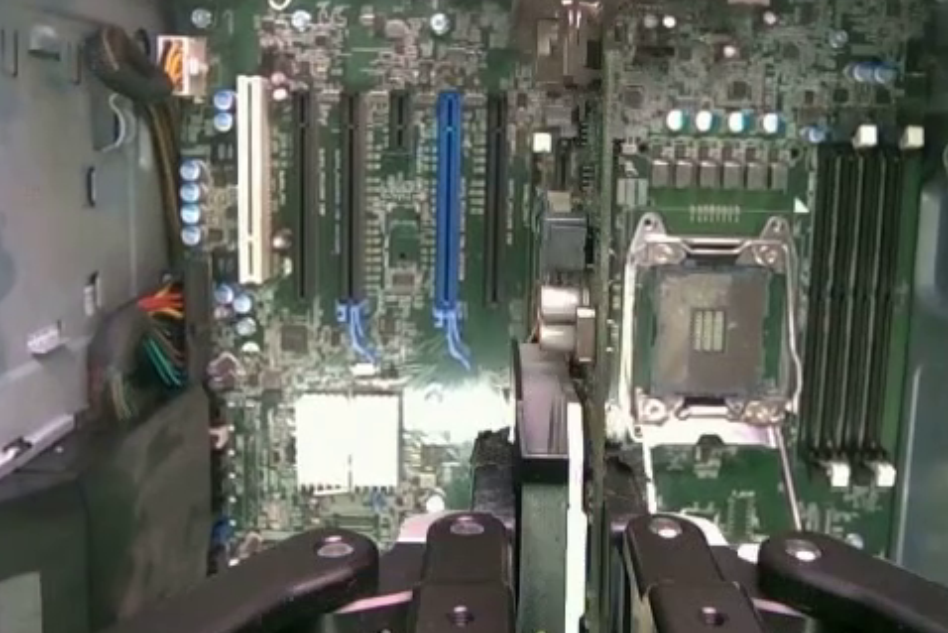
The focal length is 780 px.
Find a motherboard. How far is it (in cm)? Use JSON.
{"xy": [393, 195], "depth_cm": 33.7}
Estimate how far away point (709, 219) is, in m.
0.341
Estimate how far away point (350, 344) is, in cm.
34.2
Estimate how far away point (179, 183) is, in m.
0.333
